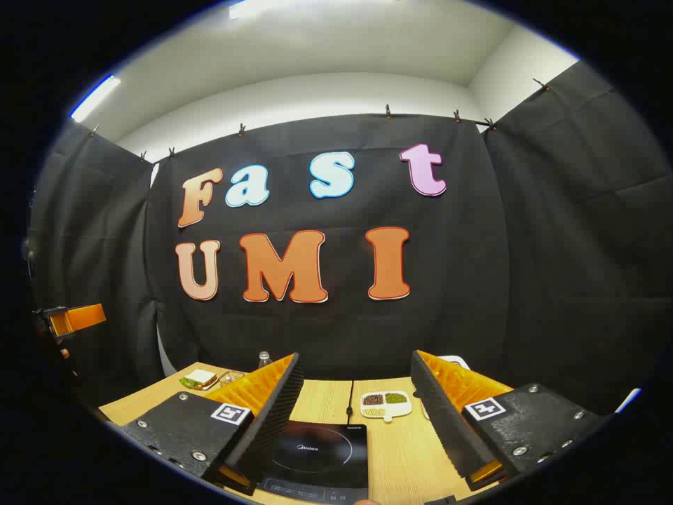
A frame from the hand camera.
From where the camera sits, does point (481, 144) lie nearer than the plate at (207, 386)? no
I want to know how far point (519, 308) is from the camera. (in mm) That's 700 millimeters.
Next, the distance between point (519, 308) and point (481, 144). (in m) About 0.938 meters, straight-line.
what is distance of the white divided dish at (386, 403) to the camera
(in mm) Around 541 millimeters.
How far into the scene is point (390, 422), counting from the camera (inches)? Around 17.5 inches.
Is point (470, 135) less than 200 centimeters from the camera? yes
